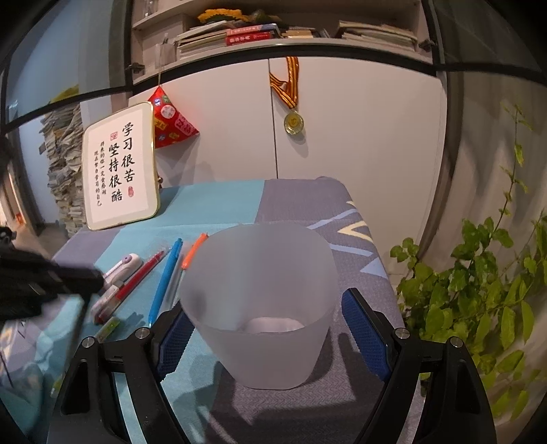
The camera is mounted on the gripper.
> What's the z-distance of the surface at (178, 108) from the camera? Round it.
Its depth is about 52 centimeters.
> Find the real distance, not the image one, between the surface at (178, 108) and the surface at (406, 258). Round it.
It comes to 76 centimeters.
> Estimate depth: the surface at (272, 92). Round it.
It's about 48 centimeters away.
